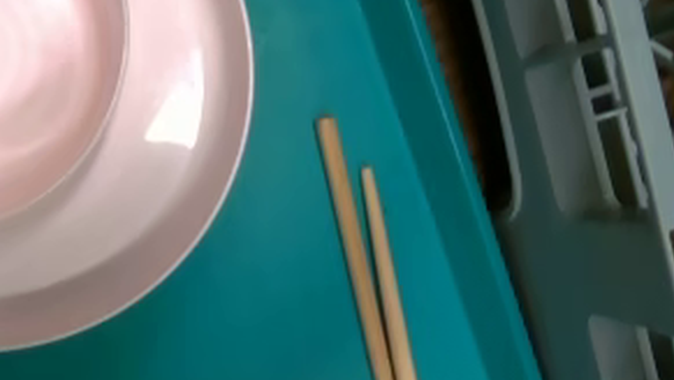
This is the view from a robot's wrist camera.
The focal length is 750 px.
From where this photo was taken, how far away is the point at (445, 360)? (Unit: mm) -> 299 mm
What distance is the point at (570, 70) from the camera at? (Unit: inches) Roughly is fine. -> 9 in
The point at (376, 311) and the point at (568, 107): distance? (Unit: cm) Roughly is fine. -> 10 cm
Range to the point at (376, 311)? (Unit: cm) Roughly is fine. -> 29 cm
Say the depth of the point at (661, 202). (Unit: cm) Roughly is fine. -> 21 cm
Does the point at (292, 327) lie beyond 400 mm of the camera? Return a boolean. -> false
